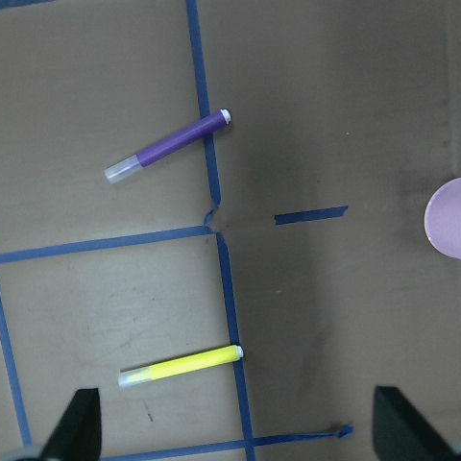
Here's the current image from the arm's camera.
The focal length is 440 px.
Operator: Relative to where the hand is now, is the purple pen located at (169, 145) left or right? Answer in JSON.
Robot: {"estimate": "left"}
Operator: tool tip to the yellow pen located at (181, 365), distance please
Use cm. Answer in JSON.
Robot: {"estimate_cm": 31.6}
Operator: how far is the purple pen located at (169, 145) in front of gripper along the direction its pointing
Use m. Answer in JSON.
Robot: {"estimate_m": 0.281}
